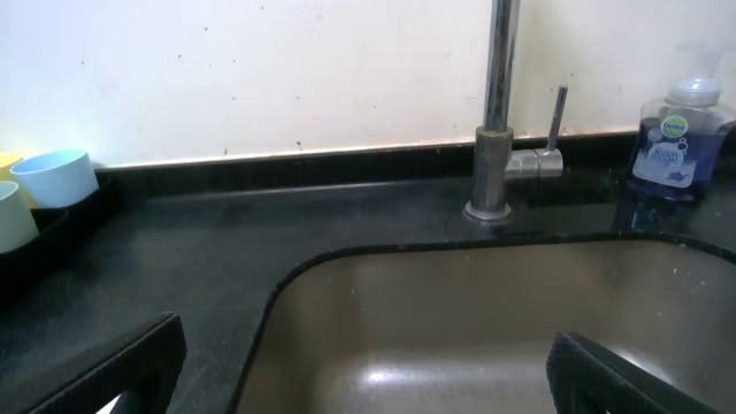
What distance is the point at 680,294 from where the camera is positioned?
0.38 m

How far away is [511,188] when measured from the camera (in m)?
0.42

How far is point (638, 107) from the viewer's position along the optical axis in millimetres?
470

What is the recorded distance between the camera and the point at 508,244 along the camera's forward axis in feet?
1.27

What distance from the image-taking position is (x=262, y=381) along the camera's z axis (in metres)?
0.30

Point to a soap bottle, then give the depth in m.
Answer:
(679, 137), 0.403 m

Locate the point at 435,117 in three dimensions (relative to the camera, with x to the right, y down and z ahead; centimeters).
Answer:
(8.6, -11.6, 47.2)

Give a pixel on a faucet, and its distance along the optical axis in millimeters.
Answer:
[496,115], 371 millimeters

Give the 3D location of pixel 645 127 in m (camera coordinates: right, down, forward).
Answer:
(0.319, -0.095, 0.426)

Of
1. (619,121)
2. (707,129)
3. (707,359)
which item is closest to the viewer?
(707,359)

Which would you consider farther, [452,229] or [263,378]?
[452,229]

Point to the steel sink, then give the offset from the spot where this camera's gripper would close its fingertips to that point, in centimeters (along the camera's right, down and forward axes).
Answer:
(483,334), offset (13.7, 11.0, 34.3)

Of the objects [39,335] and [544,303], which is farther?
[544,303]

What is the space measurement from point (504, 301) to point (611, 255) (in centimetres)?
11.8

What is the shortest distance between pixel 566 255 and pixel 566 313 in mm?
81

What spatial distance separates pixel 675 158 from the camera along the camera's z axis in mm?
409

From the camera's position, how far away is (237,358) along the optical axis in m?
0.28

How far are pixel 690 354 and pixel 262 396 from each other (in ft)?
1.37

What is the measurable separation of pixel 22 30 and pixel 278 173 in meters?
0.32

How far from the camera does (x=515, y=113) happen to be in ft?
1.55
